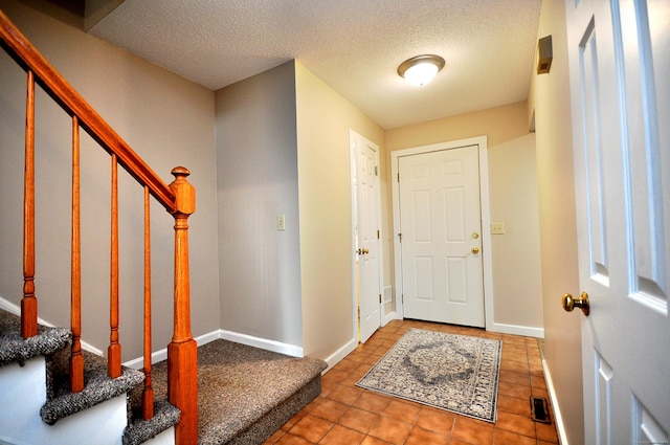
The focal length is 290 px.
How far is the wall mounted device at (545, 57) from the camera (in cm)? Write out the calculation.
Edge pixels: (545, 36), (544, 74)
Actual span ≈ 19.3 cm
Apparent span = √((545 − 544)² + (74 − 36)²) = 38 px
Distance from the camera = focal length × actual span ÷ apparent span = 290 × 19.3 ÷ 38 = 147.3 cm
